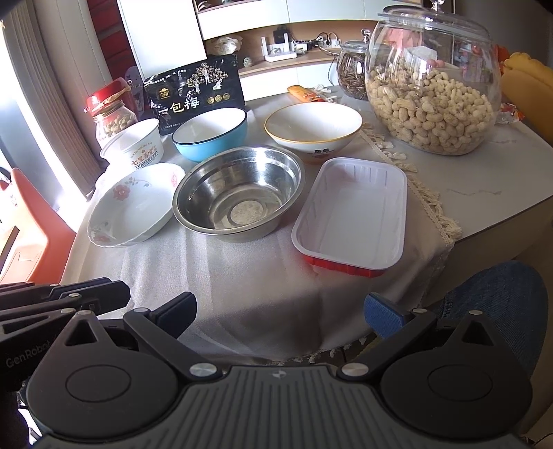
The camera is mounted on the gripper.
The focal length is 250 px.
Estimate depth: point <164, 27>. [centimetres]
109.3 centimetres

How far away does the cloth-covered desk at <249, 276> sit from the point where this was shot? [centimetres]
28.6 centimetres

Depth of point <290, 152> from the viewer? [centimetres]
33.7 centimetres

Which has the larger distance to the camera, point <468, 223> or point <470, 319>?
Point <468, 223>

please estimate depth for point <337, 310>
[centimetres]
27.4 centimetres

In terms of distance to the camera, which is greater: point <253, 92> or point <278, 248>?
Point <253, 92>

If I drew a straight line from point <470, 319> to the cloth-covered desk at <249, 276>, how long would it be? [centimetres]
24.1 centimetres

